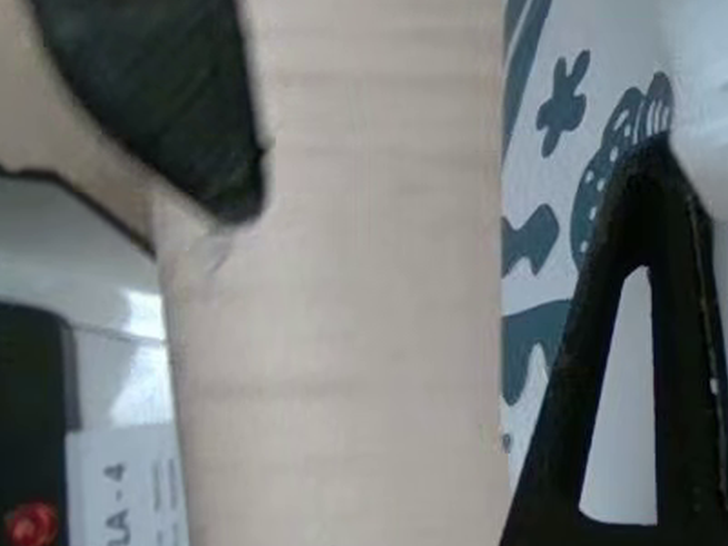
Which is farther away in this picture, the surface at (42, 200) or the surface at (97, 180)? the surface at (97, 180)
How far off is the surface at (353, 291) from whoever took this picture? roughly 26.0 cm
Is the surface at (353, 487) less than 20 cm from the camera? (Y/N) N
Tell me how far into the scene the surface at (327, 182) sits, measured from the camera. roughly 26.5 cm
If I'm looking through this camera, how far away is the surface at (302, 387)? roughly 25.7 cm
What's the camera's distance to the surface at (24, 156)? roughly 111.1 cm
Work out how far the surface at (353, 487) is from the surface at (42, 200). roughly 61.6 cm
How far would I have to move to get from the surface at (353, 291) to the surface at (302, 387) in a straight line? roughly 2.3 cm
